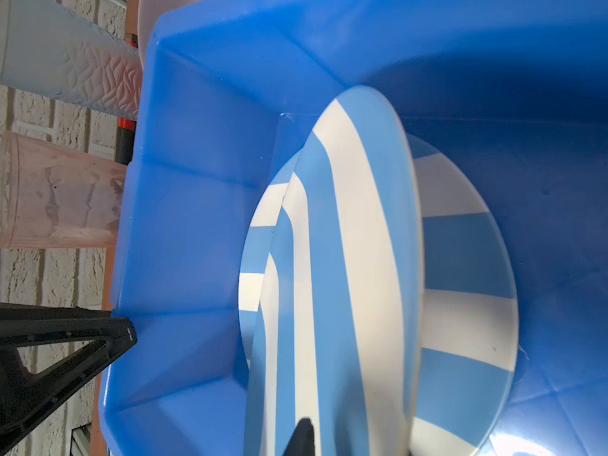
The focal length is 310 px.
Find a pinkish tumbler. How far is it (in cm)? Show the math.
Location: (56, 191)
Edge pixels: (52, 248), (64, 146)
Size in the image = √((64 − 52)² + (248 − 146)²) = 103 px
Actual size ≈ 7.8 cm
Distance = focal length × actual size / size in the image = 310 × 7.8 / 103 = 23.5 cm
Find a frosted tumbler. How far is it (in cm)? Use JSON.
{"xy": [61, 63], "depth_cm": 28.0}
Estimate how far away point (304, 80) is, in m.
0.174
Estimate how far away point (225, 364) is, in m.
0.267
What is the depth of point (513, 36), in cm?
9.4
